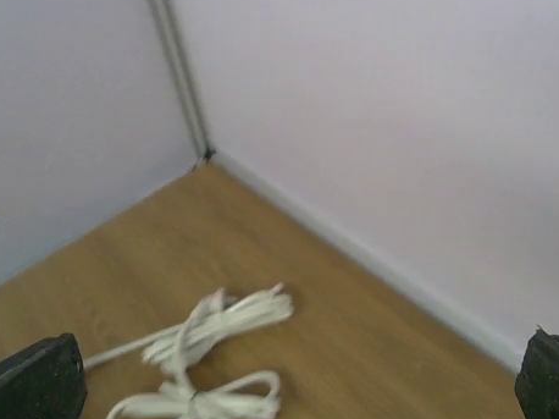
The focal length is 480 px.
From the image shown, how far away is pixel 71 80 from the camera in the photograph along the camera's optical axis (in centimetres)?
68.6

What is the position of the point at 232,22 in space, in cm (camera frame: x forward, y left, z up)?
(60.7, 6.0, 23.9)

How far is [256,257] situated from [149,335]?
0.564ft

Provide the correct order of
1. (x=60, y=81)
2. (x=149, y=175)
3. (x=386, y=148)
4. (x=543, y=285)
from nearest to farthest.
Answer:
(x=543, y=285) < (x=386, y=148) < (x=60, y=81) < (x=149, y=175)

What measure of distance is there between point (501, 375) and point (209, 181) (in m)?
0.520

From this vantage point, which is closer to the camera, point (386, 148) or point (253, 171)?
point (386, 148)

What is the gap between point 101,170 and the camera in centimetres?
78.5

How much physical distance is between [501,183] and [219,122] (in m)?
0.505

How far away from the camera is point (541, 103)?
1.132 ft

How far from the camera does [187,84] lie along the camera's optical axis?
0.795 metres

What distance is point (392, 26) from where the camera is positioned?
0.413 m

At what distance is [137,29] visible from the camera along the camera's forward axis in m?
0.713

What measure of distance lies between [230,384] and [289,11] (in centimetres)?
40.2

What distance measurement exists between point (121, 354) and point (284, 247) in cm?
25.0

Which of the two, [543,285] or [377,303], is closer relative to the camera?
[543,285]

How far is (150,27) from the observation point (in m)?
0.725

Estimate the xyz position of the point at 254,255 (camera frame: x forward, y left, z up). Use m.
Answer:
(0.673, 0.034, -0.065)

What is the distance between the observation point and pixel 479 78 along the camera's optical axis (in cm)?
37.4

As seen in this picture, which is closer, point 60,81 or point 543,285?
point 543,285

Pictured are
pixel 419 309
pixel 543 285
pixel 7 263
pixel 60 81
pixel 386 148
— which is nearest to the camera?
pixel 543 285

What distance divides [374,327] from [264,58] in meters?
0.356

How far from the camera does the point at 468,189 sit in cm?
45.0

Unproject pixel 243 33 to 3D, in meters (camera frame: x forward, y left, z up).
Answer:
(0.601, 0.045, 0.223)
